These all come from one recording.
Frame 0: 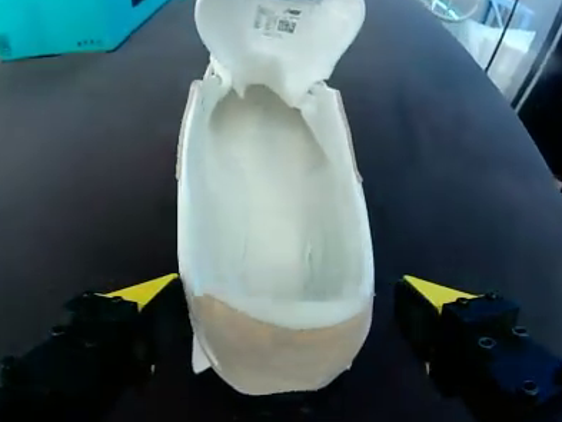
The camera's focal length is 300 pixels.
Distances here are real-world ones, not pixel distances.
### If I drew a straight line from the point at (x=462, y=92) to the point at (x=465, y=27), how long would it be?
1.838 m.

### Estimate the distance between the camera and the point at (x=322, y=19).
0.123 m.

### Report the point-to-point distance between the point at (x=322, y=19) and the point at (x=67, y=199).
0.241 m.

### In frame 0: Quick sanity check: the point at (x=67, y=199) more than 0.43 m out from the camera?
No.

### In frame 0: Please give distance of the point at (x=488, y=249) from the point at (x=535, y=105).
1.822 m.

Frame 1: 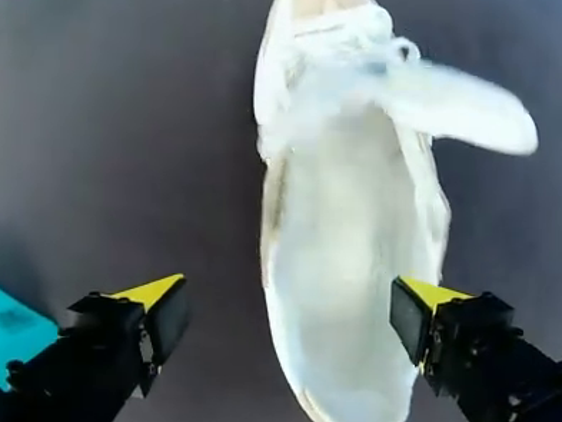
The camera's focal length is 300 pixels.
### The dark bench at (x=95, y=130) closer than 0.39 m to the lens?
Yes.

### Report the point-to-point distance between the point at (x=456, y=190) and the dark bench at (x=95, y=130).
0.314 m.

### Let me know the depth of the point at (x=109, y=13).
0.220 m.

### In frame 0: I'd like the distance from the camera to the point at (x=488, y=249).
0.227 m.

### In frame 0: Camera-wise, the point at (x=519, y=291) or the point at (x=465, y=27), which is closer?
The point at (x=519, y=291).

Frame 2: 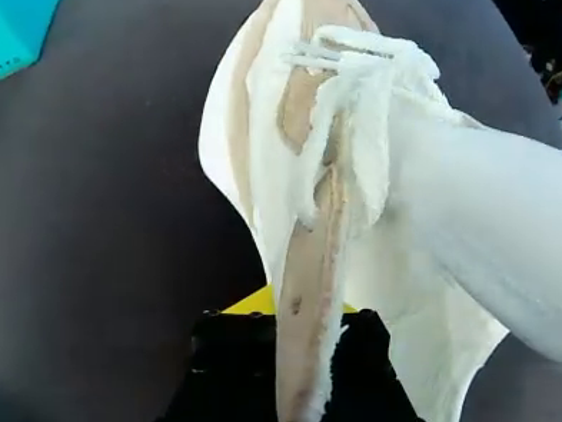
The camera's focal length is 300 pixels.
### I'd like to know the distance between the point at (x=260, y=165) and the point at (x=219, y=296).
0.131 m.

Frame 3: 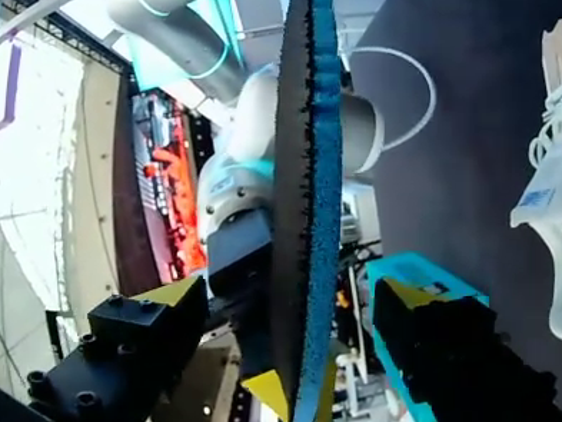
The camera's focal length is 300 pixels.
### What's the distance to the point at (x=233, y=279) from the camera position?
0.206 m.

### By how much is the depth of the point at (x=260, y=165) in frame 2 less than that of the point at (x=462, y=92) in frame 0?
0.268 m.

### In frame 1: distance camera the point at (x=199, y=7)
0.217 m.

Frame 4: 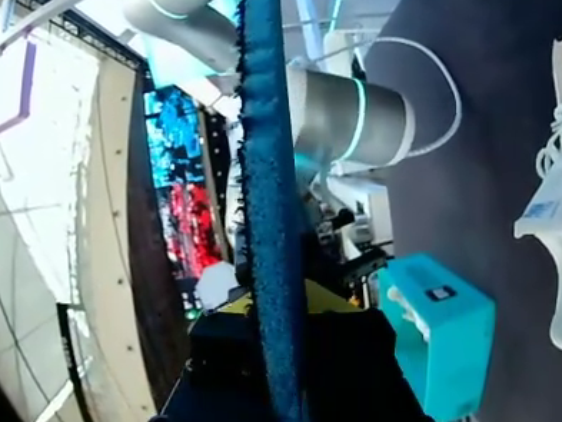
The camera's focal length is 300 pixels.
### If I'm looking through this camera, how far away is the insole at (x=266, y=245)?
0.058 m.

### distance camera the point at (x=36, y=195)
3.697 m.

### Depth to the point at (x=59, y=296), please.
4.104 m.

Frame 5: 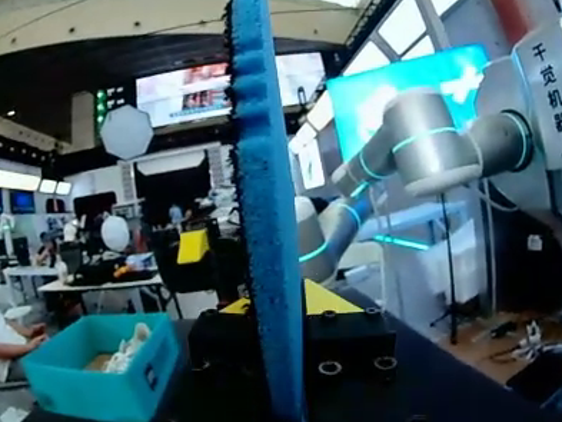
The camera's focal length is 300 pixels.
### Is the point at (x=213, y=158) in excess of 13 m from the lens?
No.

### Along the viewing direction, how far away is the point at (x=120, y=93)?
6.053 m.

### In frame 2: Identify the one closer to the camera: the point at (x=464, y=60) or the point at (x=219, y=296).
The point at (x=219, y=296).

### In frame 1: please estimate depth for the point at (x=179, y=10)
0.218 m.

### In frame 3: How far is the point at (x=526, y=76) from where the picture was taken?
0.252 m.

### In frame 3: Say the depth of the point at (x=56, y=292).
4.145 m.

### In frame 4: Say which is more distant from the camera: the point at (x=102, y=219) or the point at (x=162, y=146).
The point at (x=162, y=146).

